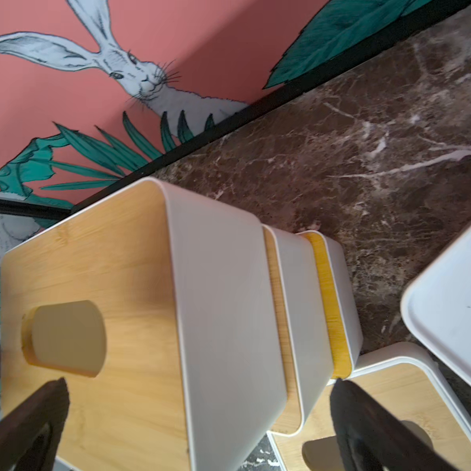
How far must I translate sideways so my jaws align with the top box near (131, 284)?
left by 29 millimetres
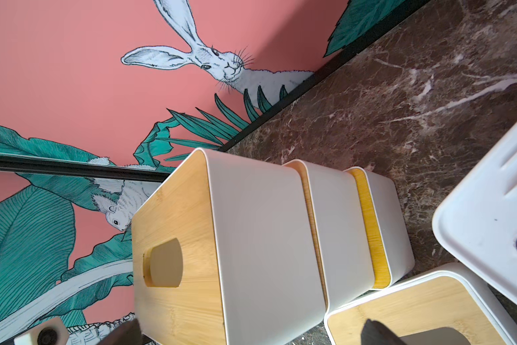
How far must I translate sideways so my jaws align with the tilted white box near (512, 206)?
right by 204 millimetres
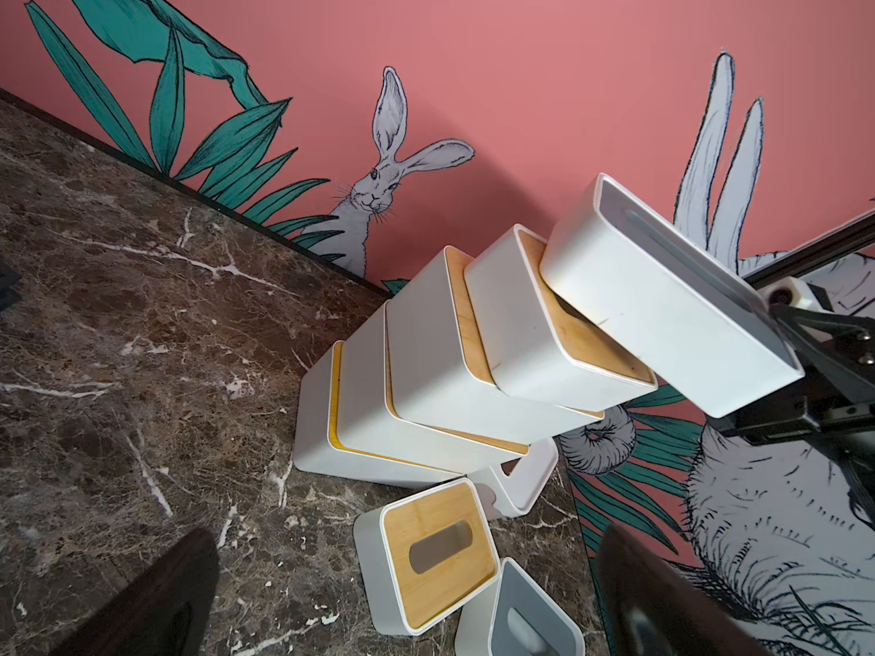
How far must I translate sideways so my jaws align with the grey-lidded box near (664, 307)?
right by 179 millimetres
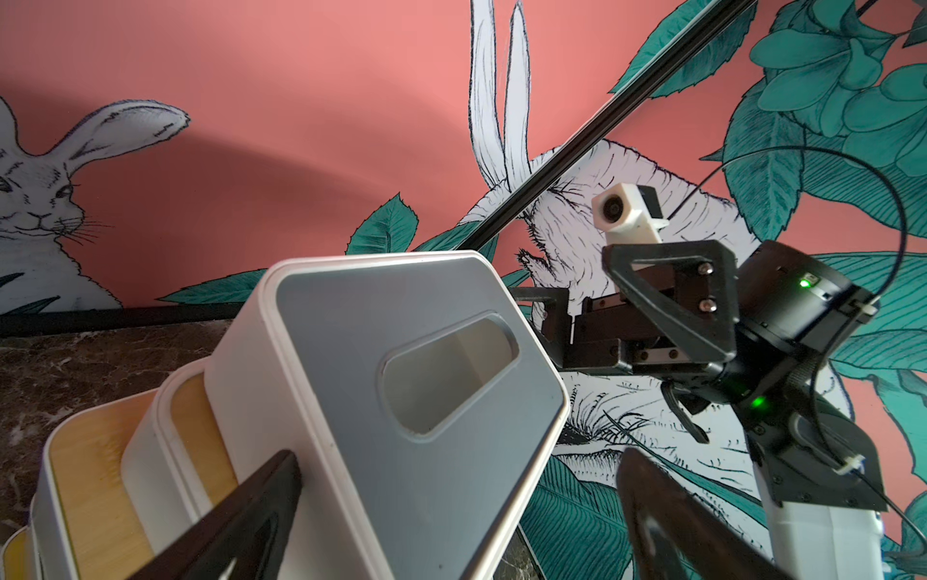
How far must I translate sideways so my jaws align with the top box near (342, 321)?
left by 41 millimetres
